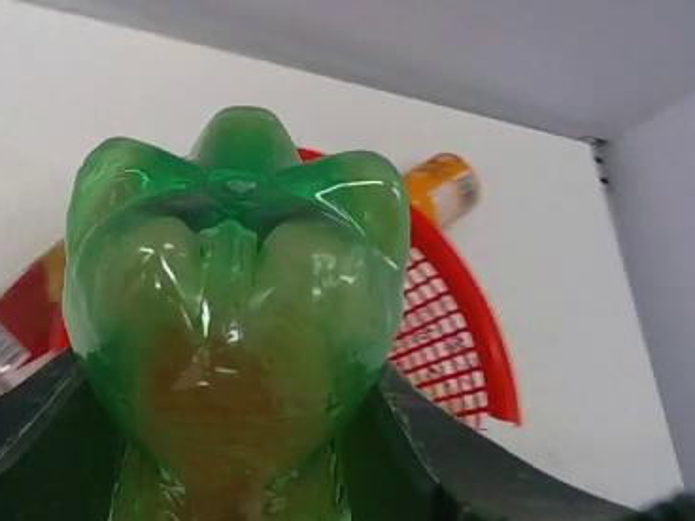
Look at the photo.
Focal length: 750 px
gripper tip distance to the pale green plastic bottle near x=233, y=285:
2 inches.
